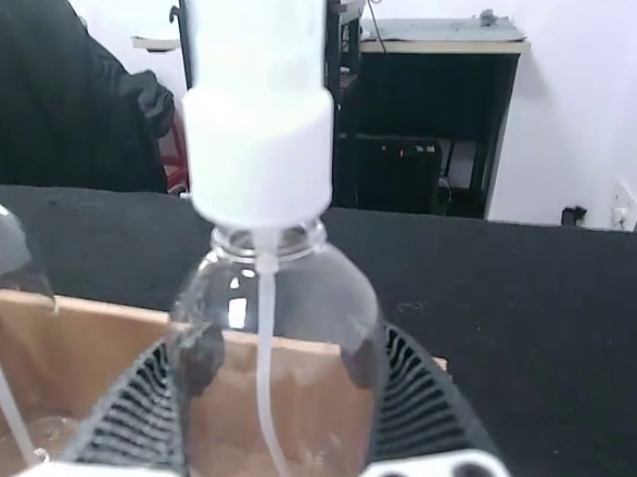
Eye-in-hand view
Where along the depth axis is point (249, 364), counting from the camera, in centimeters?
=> Approximately 9.3 cm.
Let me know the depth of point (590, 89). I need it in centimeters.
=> Approximately 145.6 cm.
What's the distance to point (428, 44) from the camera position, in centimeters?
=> Approximately 132.9 cm.
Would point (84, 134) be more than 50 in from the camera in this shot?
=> No.
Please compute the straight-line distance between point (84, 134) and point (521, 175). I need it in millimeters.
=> Approximately 1340 mm.
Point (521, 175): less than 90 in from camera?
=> Yes.
